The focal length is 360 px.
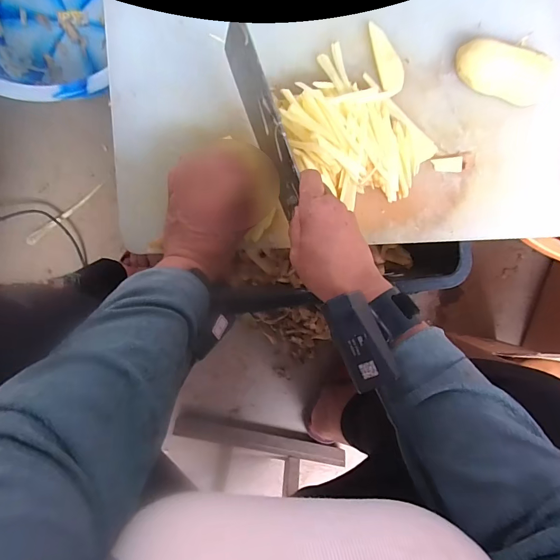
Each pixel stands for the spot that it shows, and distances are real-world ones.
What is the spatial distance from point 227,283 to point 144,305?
31.0 cm

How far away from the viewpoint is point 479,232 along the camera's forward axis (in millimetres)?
451

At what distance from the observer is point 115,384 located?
218mm

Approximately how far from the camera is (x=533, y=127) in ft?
1.469

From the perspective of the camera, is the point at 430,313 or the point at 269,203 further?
the point at 430,313

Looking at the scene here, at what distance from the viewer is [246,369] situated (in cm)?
69.6

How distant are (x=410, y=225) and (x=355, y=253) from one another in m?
0.172

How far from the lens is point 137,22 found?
15.25 inches

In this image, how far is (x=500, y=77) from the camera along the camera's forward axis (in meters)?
0.423

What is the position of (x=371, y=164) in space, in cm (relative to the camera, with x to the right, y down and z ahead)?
(10.3, -13.1, 40.7)

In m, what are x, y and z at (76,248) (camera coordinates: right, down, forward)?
(-0.363, -0.056, 0.641)

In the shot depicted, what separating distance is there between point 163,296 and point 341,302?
0.474ft

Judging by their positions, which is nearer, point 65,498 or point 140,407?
point 65,498

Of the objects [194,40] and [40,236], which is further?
[40,236]

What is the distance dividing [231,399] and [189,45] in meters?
0.569

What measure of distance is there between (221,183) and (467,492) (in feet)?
1.130

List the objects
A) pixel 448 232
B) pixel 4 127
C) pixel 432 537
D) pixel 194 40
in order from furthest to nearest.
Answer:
pixel 4 127
pixel 448 232
pixel 194 40
pixel 432 537

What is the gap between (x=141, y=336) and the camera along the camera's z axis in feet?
0.835

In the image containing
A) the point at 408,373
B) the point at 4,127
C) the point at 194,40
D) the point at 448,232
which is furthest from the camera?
the point at 4,127

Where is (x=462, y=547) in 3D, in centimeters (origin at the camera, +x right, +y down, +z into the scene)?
(10.0, 14.7, 19.7)

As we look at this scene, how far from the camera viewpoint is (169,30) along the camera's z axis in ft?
1.299

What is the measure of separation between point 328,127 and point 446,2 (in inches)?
9.78

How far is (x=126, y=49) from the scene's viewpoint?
387 mm
